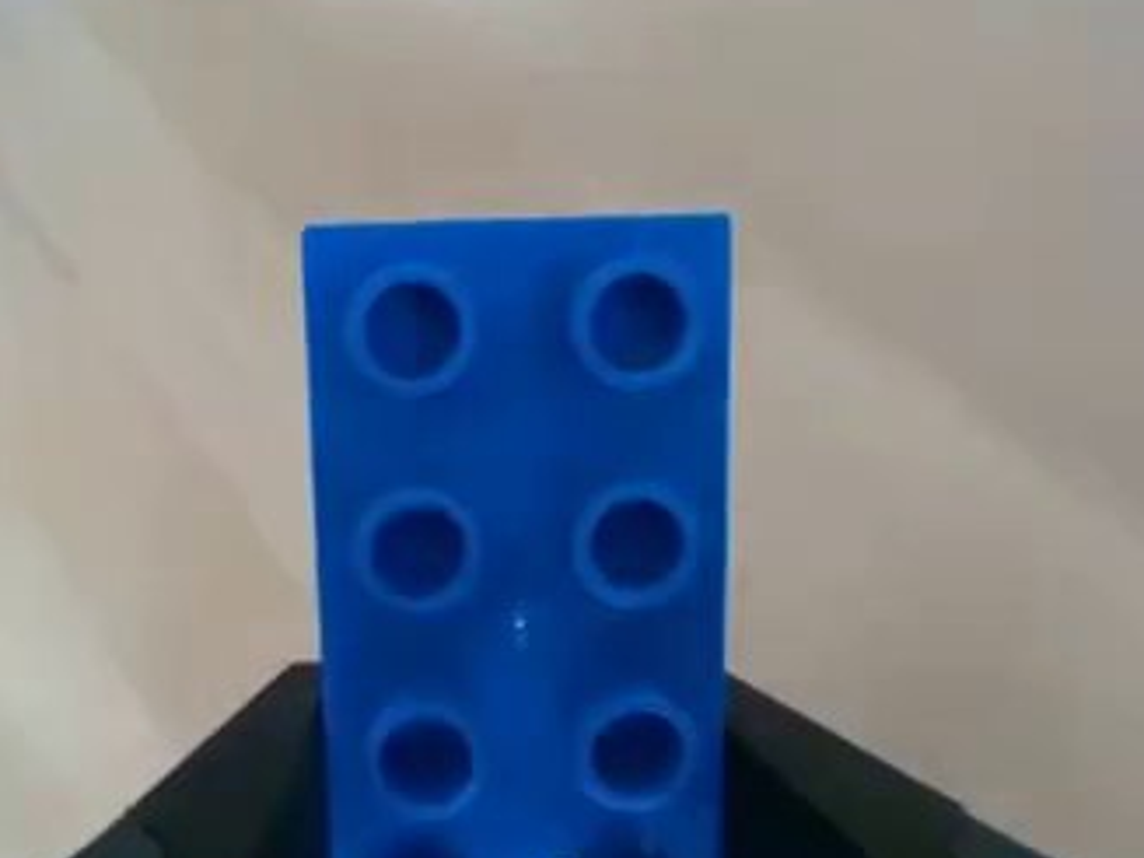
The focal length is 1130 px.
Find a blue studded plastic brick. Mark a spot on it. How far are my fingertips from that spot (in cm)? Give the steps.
Where the fingertips would meet: pixel (519, 710), depth ≈ 10.9 cm
Blue studded plastic brick: pixel (512, 334), depth ≈ 8.1 cm
Forward = object depth − fingertip depth = 8.1 − 10.9 = -2.8 cm
Right of the fingertips ≈ -0.3 cm
Down from the fingertips ≈ -3.2 cm
Total distance = √(forward² + right² + down²) = √((-2.8)² + (-0.3)² + (-3.2)²) = 4.3 cm
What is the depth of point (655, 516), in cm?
8.3
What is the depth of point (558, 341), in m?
0.08
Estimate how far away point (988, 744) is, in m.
0.13
